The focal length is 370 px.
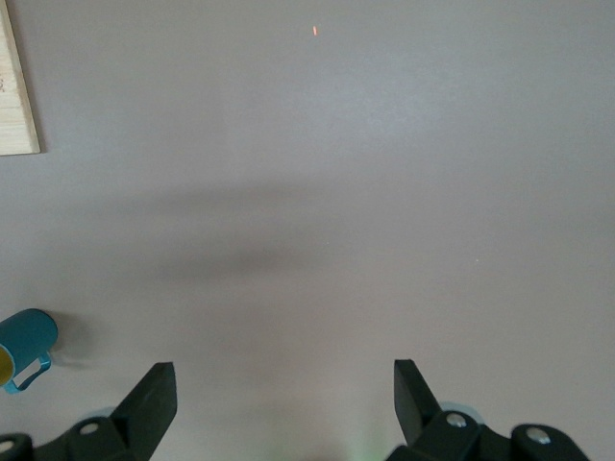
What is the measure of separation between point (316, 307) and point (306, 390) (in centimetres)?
15.7

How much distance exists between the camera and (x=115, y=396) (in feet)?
2.116

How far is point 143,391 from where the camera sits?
12.6 centimetres

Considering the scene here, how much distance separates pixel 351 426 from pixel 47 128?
2.242 feet

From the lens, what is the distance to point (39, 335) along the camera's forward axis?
0.574m

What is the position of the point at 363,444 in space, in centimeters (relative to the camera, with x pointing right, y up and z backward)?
(9.7, -38.2, -66.5)

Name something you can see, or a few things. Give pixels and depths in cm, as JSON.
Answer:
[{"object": "table", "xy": [279, 403], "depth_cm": 64.5}]

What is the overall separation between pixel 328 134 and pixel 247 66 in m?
0.145

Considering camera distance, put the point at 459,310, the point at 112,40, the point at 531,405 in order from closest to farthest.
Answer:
the point at 112,40 < the point at 459,310 < the point at 531,405

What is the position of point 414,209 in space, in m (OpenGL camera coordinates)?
(0.157, 0.033, -0.559)

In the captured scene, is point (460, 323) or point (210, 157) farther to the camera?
point (460, 323)

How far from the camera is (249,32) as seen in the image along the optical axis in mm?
500

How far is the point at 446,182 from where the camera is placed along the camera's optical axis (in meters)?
0.548

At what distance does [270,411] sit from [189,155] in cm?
45.4

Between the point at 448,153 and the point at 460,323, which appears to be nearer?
the point at 448,153

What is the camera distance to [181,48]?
50.6 cm

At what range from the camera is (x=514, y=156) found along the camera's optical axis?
0.537 m

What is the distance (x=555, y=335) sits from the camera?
60.8cm
